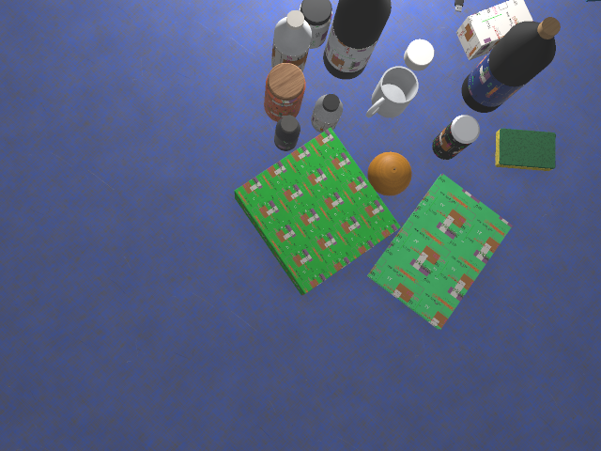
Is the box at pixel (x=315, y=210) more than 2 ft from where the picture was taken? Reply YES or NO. YES
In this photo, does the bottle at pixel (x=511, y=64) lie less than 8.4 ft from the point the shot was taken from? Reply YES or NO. YES
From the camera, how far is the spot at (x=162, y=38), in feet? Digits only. 4.4
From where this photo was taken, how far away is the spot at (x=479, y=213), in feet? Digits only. 4.3
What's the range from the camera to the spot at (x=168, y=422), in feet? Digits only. 4.1
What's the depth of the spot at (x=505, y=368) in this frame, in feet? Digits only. 4.3
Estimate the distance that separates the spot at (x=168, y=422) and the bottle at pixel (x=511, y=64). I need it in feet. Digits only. 2.8
